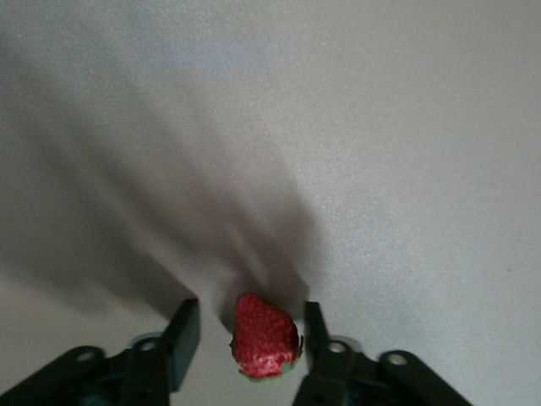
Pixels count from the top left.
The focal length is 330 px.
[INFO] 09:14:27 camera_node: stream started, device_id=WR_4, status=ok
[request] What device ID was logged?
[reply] WR_4
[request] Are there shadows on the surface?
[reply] Yes, dark shadows stretch across the pale surface.
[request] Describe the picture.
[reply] A red strawberry sits on a plain pale surface between two black gripper fingers, with soft shadows spreading to the upper left.
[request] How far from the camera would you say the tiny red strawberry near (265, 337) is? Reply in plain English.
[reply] Roughly 136 millimeters.
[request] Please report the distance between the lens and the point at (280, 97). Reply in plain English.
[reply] Maybe 129 millimeters.
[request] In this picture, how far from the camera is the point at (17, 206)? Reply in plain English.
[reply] 129 millimeters, roughly.
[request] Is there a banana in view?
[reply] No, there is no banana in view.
